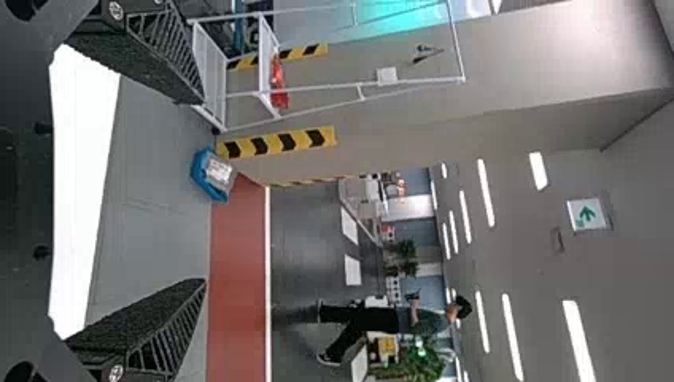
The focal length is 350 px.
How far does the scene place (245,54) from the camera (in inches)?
97.34

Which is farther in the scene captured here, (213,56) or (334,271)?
(334,271)

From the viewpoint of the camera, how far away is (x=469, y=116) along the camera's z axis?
200.8cm

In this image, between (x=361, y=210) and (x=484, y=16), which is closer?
(x=484, y=16)

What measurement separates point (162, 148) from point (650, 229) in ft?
9.817

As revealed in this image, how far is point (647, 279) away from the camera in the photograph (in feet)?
7.481

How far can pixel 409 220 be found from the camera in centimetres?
1567.1

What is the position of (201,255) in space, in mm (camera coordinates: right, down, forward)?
(-824, 385, 2009)

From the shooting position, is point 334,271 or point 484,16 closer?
point 484,16

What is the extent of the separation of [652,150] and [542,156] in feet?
5.374

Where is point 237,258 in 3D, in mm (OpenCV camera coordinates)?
(-741, 490, 2443)

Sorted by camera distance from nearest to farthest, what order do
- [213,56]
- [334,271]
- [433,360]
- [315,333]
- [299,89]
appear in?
1. [299,89]
2. [213,56]
3. [315,333]
4. [334,271]
5. [433,360]

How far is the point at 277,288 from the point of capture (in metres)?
3.130

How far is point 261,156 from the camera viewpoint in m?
2.356

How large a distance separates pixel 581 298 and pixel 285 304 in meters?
2.782

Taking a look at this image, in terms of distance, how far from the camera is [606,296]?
2786 mm

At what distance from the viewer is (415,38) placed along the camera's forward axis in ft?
7.300

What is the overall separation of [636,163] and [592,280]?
1232 millimetres

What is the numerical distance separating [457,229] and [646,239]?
806.2 centimetres

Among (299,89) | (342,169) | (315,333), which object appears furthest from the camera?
(315,333)

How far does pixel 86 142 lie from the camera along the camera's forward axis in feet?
1.351

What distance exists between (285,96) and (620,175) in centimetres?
240.0

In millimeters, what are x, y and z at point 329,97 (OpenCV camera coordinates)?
(-79, -582, 2196)
